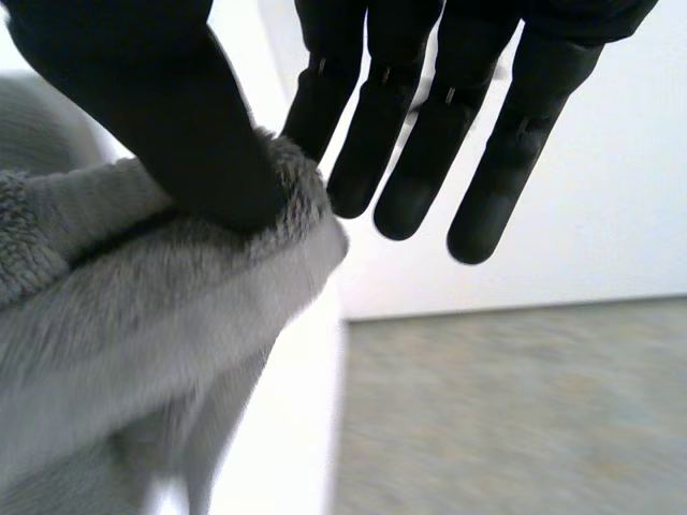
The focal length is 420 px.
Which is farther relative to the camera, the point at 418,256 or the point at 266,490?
the point at 418,256

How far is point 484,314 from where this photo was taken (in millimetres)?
857

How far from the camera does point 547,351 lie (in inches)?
29.92

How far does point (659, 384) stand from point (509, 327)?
0.245m

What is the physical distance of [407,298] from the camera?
0.853m

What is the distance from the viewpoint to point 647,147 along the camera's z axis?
61.9 cm

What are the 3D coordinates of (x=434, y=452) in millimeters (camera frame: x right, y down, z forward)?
(149, 314, 666)

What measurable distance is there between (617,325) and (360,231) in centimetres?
50.4

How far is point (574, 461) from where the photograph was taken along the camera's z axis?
24.02 inches

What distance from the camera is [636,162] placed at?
636 millimetres

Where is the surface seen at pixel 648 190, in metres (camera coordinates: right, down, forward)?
(0.489, -0.101, 0.662)

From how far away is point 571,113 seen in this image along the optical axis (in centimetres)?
60.3

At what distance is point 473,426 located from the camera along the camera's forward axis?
68.5cm

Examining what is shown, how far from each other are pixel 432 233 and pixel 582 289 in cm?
32.0

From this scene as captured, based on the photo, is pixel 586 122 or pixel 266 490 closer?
pixel 266 490

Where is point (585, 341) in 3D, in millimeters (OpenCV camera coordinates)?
(444, 159, 759)

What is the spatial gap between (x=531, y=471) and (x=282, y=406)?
1.304ft

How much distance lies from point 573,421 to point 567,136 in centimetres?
43.8

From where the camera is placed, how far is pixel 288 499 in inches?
18.52

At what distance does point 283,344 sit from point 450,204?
0.378 m

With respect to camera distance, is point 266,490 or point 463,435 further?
point 463,435
